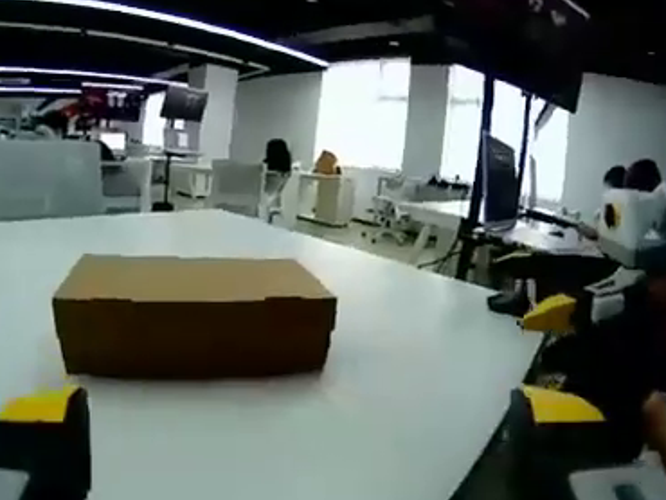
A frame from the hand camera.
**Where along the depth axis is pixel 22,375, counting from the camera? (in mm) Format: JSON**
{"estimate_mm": 284}

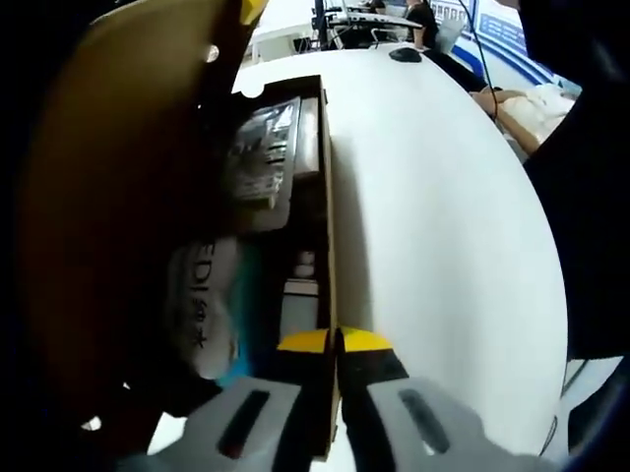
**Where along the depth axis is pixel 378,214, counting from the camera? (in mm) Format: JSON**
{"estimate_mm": 205}

